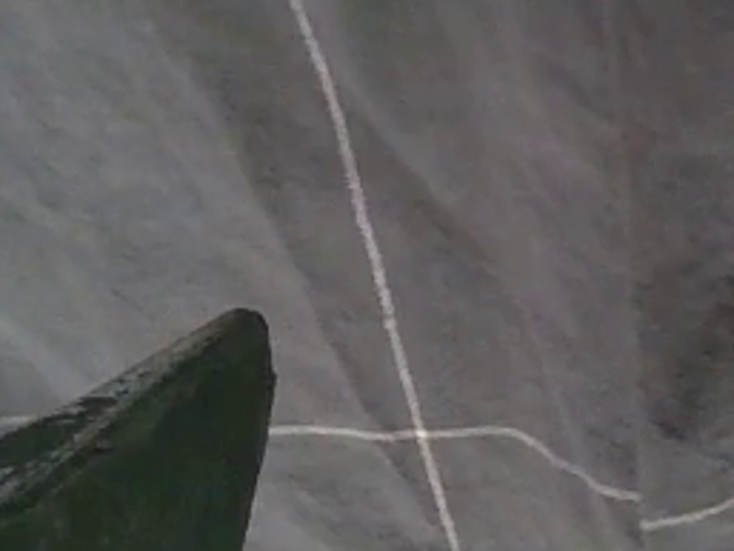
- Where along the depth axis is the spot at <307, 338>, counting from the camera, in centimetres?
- 17.9 centimetres
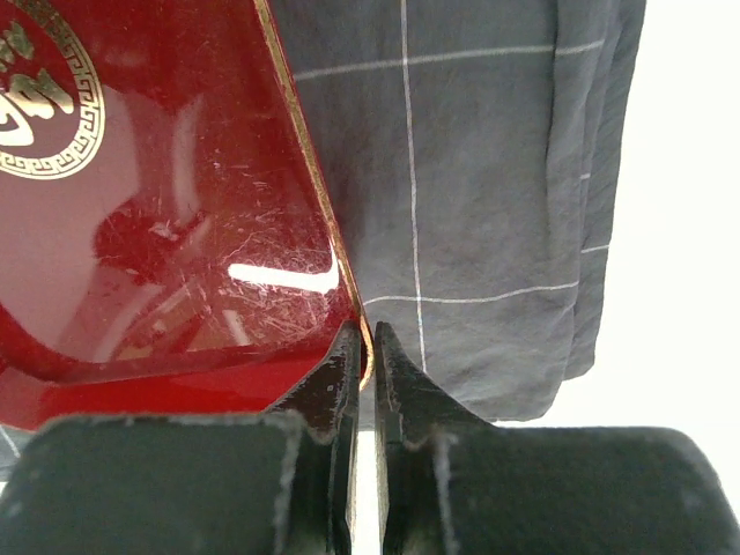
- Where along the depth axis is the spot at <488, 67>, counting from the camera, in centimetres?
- 13.4 centimetres
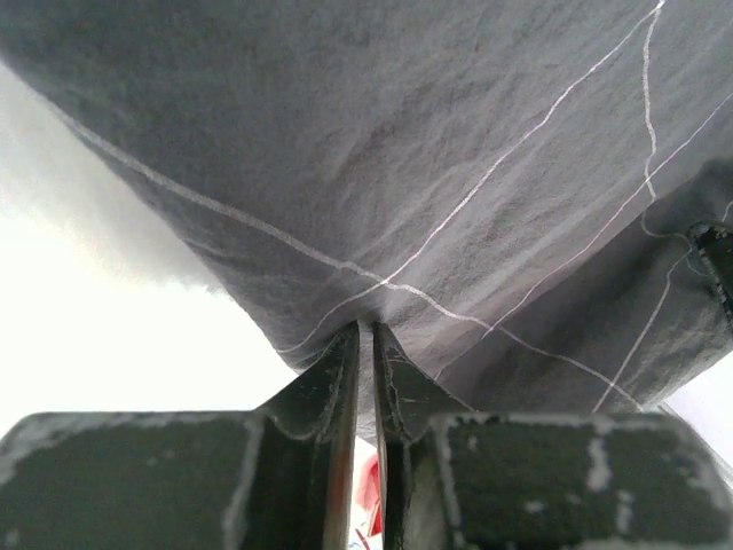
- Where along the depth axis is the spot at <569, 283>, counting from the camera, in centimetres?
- 20.8 centimetres
